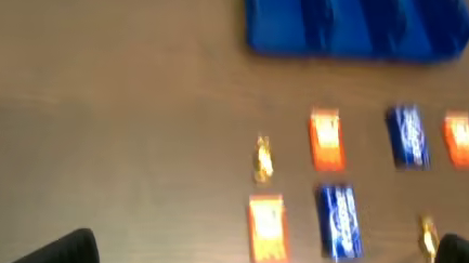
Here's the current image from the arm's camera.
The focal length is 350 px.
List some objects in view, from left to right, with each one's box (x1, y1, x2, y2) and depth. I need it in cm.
- gold wrapped candy: [255, 136, 273, 183]; 41.0 cm
- orange snack packet: [310, 109, 344, 171]; 44.5 cm
- blue snack packet: [316, 185, 363, 262]; 38.6 cm
- blue snack packet: [387, 106, 430, 169]; 43.9 cm

